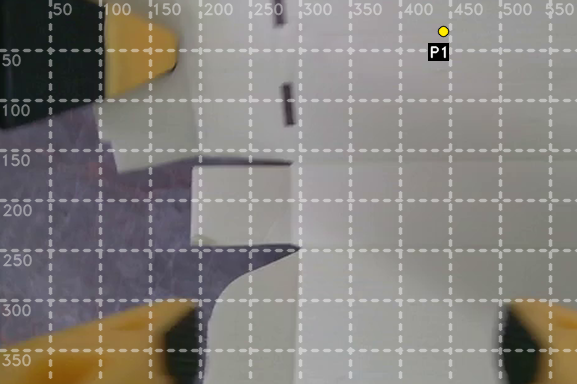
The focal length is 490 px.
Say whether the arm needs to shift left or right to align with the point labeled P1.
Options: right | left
right

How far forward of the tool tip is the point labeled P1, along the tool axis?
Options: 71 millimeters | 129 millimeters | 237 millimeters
129 millimeters

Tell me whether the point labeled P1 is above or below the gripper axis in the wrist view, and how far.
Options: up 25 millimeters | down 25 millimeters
up 25 millimeters

